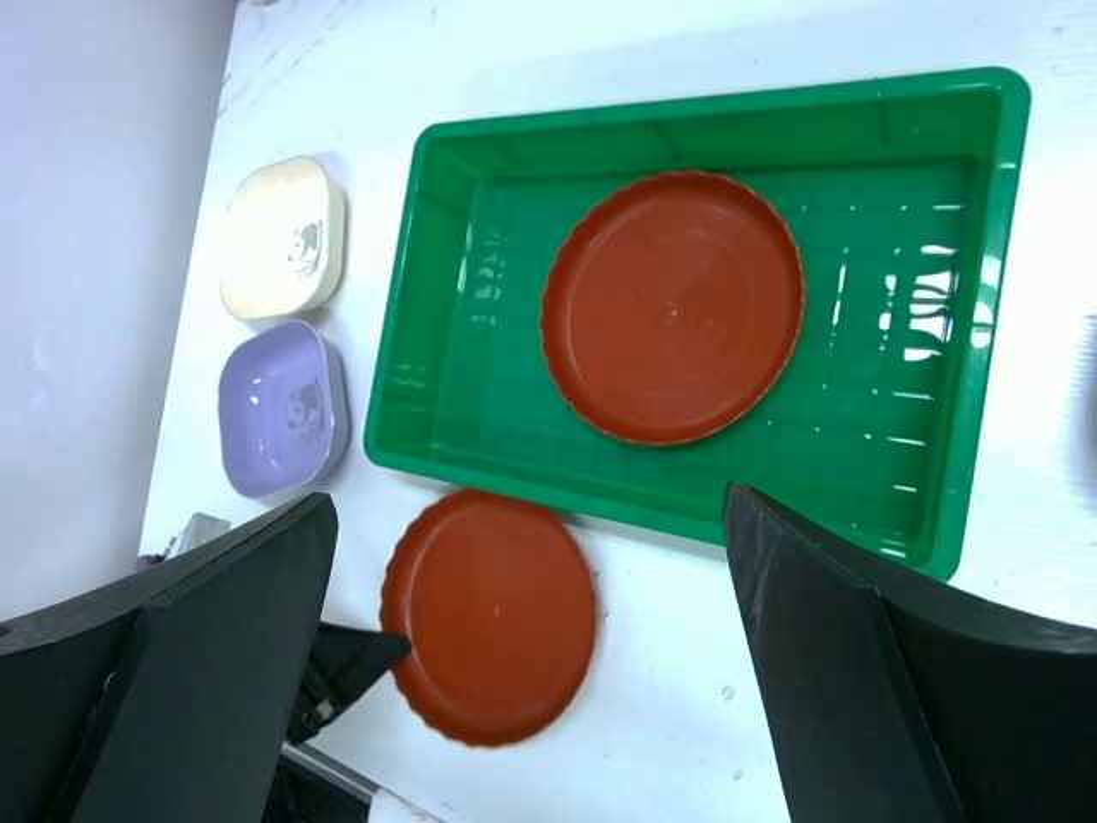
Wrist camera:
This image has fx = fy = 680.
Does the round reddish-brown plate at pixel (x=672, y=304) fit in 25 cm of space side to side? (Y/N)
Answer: Y
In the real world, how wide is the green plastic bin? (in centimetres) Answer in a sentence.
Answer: I'd estimate 24.3 cm.
